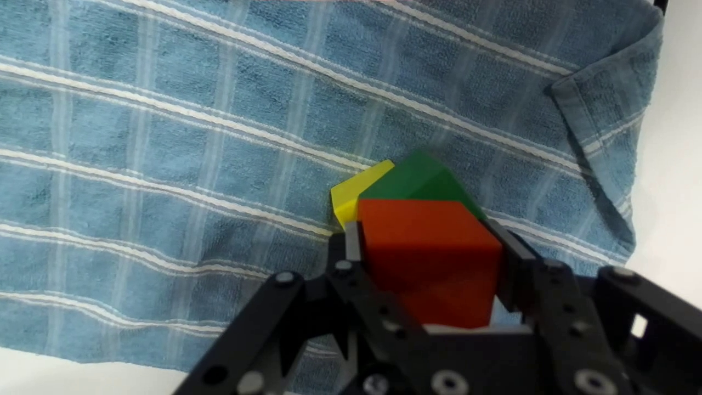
The real-world distance between the yellow block at (x=357, y=190) and the red block at (x=434, y=263) is approximately 12.4cm.
Between the blue striped cloth at (x=181, y=137) and the spot at (x=666, y=181), the lens is nearest to the blue striped cloth at (x=181, y=137).
From the lens, the yellow block at (x=357, y=190) is about 25.6cm away.
Measured point to point, the spot at (x=193, y=236) and the spot at (x=255, y=62) are 13.3cm apart.
The camera is separated from the red block at (x=434, y=263) by 13.8cm.
